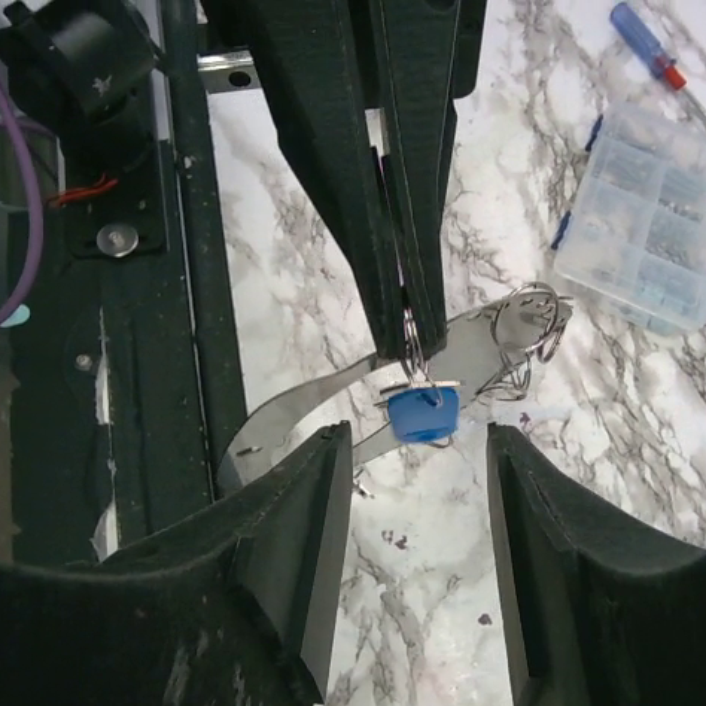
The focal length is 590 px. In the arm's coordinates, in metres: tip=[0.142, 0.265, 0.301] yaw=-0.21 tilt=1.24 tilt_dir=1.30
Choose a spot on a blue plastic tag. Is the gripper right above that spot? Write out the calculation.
Blue plastic tag: at (425, 413)
Where the gripper would land: (361, 533)
Gap right in the picture ≈ 0.002 m
Gap up in the picture ≈ 0.009 m
Picture right, in the arm's axes = (cos(yaw), sin(yaw)) = (cos(-0.21), sin(-0.21)) = (0.978, -0.208)
Picture up, in the arm's axes = (-sin(yaw), cos(yaw)) = (0.208, 0.978)
Move = gap right * picture right + gap up * picture up = 0.002 * (0.978, -0.208) + 0.009 * (0.208, 0.978) = (0.004, 0.008) m
Target = tip + move = (0.142, 0.265) + (0.004, 0.008) = (0.146, 0.273) m
Length of the move = sqrt(0.004^2 + 0.008^2) = 0.009 m
Lined up (within 0.02 m)? 0.009 < 0.02, so yes
